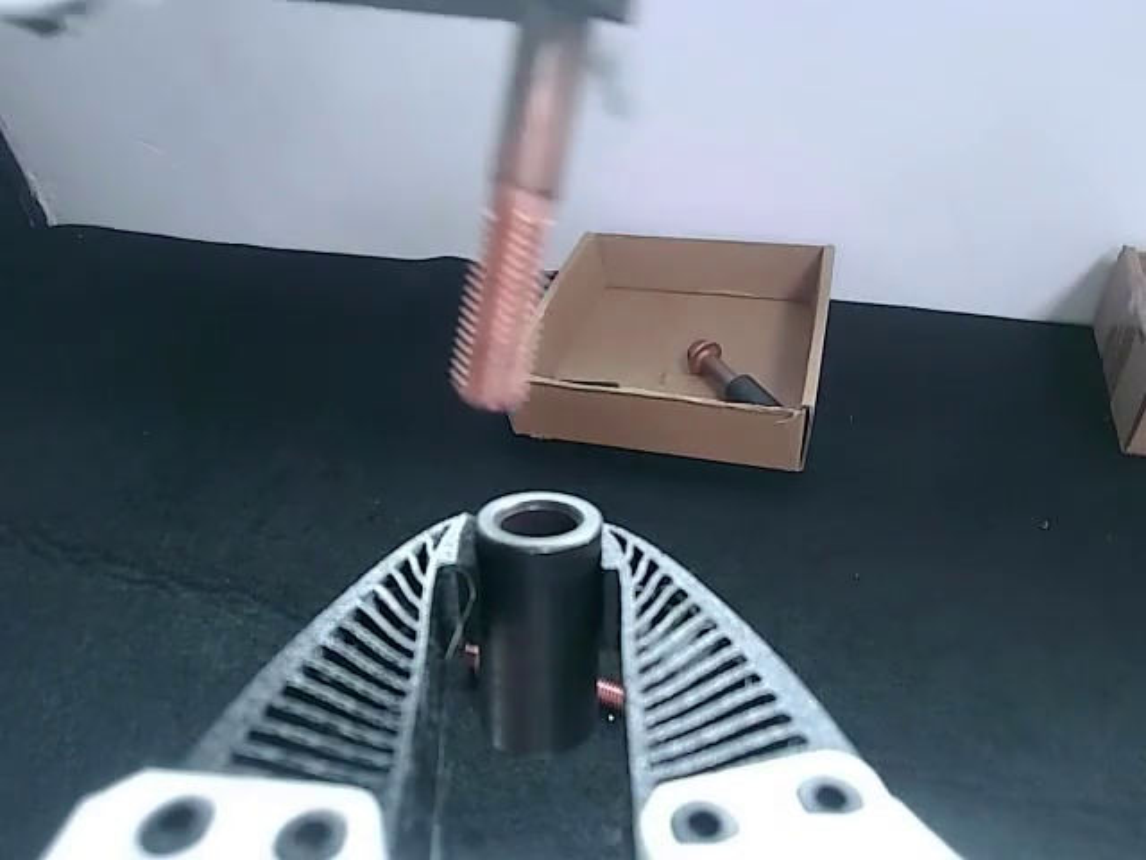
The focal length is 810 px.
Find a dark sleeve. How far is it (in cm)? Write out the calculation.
Location: (539, 627)
Edges: (539, 491), (539, 753)
Span in pixels = 753 - 491 = 262 px
Actual span ≈ 4.2 cm
Distance = focal length · actual span / span in pixels = 810 · 4.2 / 262 = 13.0 cm
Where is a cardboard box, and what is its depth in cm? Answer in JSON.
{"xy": [681, 332], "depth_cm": 50.4}
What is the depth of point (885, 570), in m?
0.36
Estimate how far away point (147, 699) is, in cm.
36.6
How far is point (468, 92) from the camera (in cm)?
52.9
